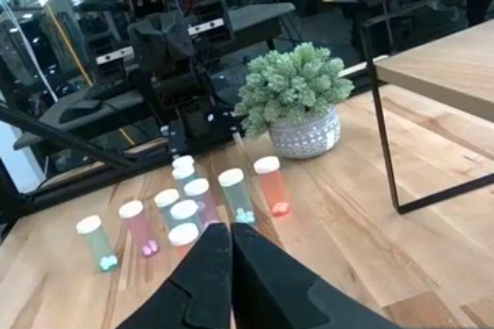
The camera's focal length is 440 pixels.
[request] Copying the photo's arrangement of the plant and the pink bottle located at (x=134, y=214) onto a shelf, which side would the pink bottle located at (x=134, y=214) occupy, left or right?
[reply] left
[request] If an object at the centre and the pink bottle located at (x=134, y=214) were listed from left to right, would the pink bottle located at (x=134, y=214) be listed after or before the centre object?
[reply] before
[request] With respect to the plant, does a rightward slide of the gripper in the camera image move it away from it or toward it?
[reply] toward it
